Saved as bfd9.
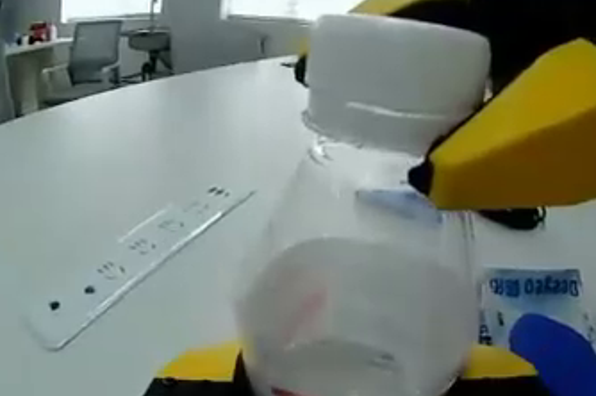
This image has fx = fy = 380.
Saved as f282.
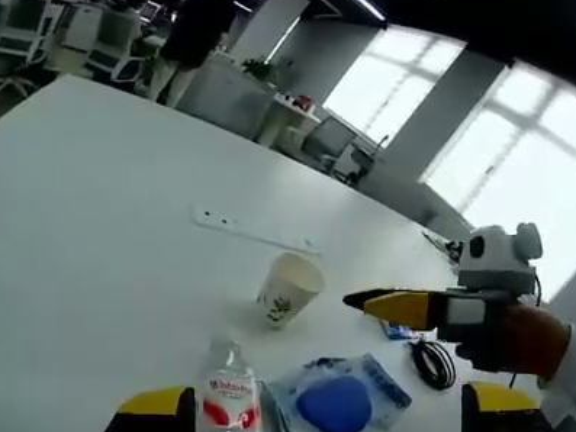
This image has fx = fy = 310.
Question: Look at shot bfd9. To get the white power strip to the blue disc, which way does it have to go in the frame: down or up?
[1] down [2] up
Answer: [1] down

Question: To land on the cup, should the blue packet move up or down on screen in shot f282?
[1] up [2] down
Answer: [1] up

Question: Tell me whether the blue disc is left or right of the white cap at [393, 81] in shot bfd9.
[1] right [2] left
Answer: [1] right

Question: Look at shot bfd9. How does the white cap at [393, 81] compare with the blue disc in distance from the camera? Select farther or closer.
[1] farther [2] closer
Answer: [2] closer

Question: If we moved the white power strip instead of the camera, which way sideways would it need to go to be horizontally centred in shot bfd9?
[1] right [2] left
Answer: [1] right

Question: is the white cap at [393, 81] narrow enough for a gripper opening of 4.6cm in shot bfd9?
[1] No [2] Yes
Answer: [2] Yes

